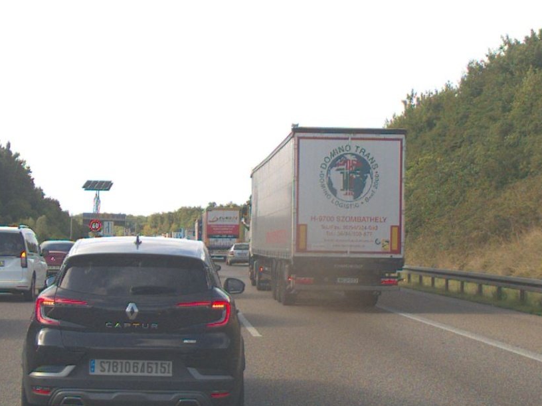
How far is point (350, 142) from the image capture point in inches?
954

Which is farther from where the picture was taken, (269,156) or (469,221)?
(469,221)

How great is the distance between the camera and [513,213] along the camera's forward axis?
45153 mm

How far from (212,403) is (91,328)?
1053mm

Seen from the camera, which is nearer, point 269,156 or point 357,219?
point 357,219

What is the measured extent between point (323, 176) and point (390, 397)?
13331 mm

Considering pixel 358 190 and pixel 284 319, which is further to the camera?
pixel 358 190

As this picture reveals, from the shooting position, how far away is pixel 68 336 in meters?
7.91

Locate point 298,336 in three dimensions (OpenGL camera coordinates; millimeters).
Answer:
(454, -2137, -17984)

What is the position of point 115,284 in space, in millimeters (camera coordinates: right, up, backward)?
(-1195, -594, -8147)

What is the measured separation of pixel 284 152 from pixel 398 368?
1388 centimetres

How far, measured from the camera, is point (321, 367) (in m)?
13.4

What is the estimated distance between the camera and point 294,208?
24261 mm

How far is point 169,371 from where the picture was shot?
26.0 feet

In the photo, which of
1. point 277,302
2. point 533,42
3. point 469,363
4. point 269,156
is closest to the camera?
point 469,363

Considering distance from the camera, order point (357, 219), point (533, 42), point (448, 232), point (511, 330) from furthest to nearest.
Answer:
point (533, 42)
point (448, 232)
point (357, 219)
point (511, 330)

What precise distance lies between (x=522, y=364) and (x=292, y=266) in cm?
1192

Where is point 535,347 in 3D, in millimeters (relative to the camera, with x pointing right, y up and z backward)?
(3981, -2094, -16435)

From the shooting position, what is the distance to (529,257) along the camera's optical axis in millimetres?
39650

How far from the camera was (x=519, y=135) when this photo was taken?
61933mm

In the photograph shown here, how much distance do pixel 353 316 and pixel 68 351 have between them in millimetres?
15359

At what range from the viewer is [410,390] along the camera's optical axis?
11601 mm

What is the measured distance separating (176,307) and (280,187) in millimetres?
19706
